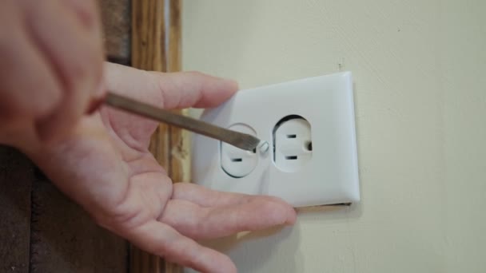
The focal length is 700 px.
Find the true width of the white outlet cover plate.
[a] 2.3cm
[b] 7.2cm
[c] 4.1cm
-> b
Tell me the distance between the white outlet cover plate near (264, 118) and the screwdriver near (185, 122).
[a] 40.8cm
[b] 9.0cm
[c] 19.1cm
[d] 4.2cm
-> b
